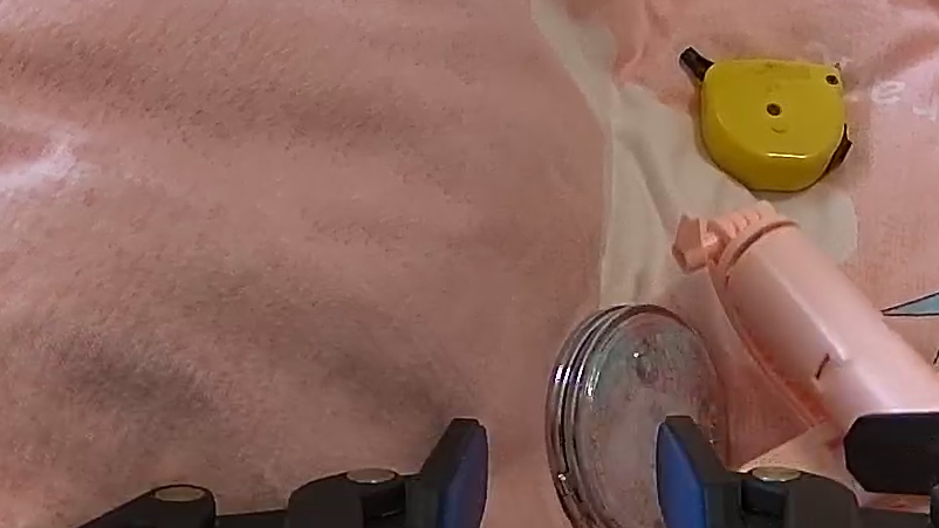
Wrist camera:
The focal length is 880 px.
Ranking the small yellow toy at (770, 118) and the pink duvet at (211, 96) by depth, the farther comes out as the small yellow toy.
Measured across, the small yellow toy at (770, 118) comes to 5.4 cm.
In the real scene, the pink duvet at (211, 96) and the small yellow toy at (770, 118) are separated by 21.3 cm, point to point.
